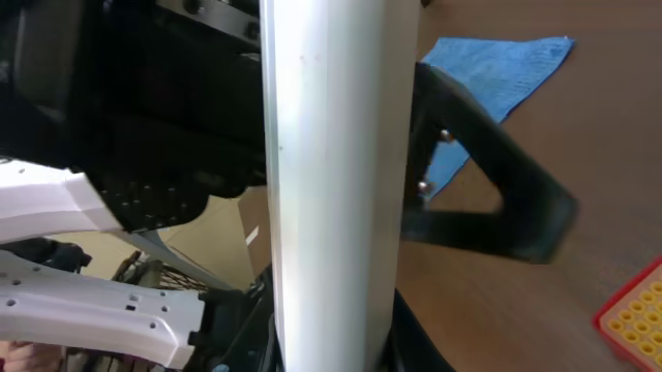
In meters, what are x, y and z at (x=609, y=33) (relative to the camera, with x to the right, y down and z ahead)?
(0.367, -0.203, 0.440)

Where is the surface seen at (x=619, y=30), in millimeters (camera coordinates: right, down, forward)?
(372, -203, 432)

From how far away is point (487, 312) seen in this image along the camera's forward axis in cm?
33.7

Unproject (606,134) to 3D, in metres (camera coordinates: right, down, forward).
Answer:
(0.300, -0.058, 0.363)

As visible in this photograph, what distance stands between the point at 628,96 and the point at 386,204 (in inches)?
18.11

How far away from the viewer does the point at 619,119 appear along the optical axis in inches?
14.33

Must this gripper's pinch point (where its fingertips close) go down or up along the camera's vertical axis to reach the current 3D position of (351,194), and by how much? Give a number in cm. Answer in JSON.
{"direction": "up", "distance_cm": 2.9}

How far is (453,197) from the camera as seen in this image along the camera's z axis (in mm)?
449

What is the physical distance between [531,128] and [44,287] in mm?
557

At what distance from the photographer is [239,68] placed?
12.5 cm

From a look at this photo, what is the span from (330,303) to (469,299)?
344 millimetres

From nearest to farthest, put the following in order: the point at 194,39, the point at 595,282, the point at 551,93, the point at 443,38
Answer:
the point at 194,39 → the point at 595,282 → the point at 551,93 → the point at 443,38

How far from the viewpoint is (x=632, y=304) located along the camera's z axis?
0.223m

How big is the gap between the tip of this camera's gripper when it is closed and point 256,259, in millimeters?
603

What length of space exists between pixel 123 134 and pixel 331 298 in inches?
3.96

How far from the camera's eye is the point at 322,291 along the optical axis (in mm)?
61

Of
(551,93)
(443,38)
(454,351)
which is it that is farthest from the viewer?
(443,38)

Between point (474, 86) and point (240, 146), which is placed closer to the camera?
point (240, 146)

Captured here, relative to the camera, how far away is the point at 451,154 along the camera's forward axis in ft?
1.619

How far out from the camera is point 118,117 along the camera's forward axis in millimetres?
116

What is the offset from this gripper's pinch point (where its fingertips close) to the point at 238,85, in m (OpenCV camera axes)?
(-0.034, -0.069, 0.026)

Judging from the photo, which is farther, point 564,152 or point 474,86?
point 474,86

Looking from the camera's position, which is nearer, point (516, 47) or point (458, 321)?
point (458, 321)

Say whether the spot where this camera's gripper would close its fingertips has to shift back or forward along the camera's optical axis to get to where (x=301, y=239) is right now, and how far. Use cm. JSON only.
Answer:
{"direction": "back", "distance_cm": 4.0}

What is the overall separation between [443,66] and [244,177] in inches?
23.97

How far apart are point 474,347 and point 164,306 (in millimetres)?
313

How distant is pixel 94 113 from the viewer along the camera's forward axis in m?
0.114
